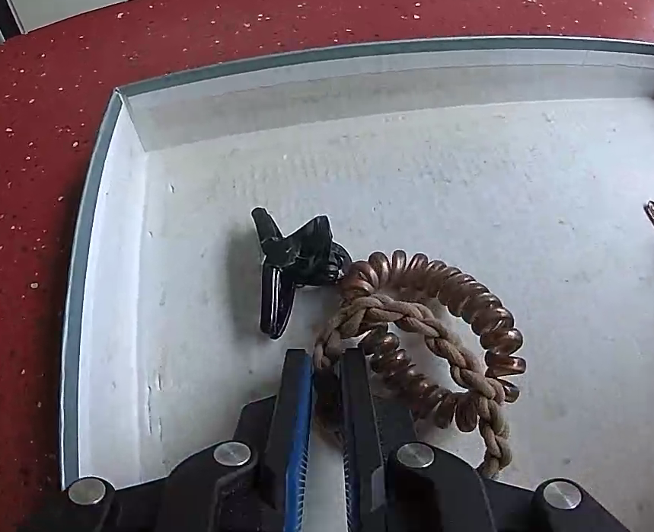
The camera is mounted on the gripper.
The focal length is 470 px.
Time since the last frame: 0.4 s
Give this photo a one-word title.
Gripping
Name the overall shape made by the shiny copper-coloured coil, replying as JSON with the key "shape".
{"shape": "ring"}
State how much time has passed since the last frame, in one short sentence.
It has been 0.4 s since the last frame.
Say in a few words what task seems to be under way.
picking up small items from a tray
The surface at x=49, y=5 is how far from the surface at x=234, y=9? Don't use digits.
Seventy centimetres
